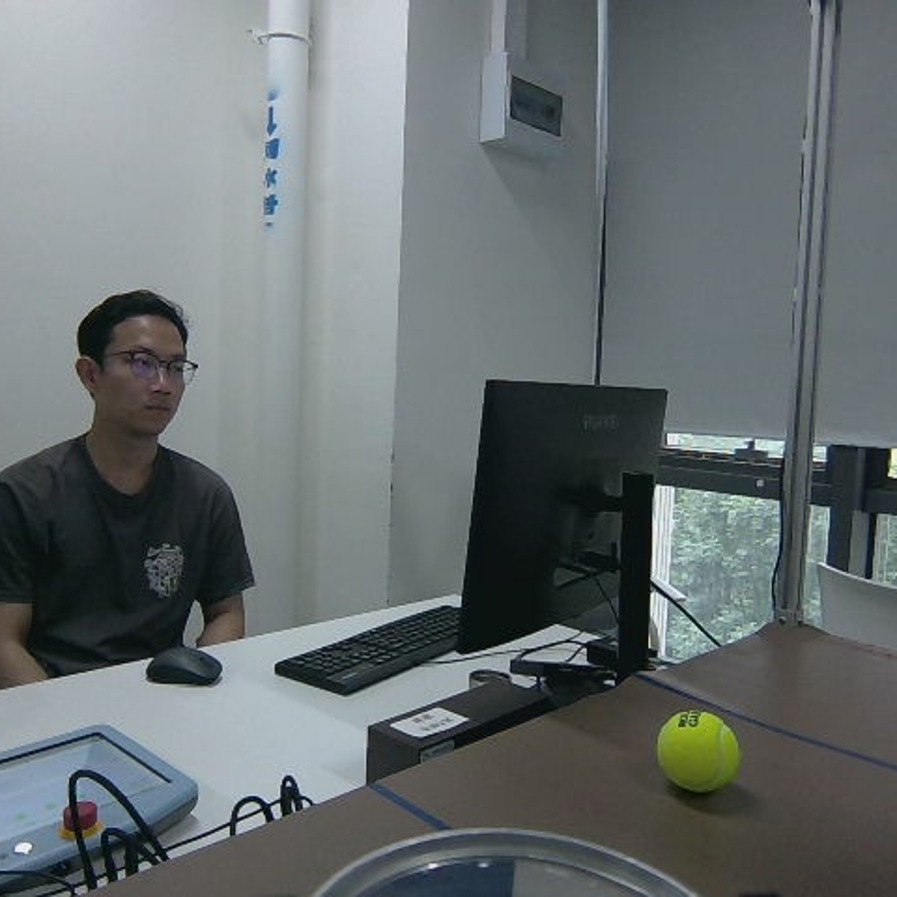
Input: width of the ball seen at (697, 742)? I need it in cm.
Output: Something like 7 centimetres.
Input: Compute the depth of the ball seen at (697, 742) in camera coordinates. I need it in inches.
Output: 29 inches, roughly.
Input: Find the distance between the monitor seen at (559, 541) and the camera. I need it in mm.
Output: 1105 millimetres from the camera.
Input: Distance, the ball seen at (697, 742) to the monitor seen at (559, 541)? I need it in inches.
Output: I'd say 16 inches.
